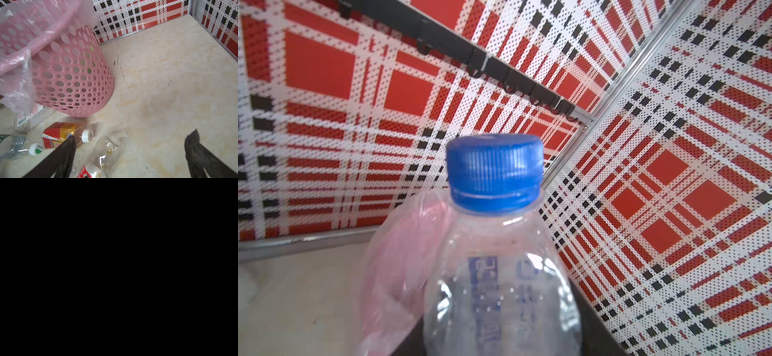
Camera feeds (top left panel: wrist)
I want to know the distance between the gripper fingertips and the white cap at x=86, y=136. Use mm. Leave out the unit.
247
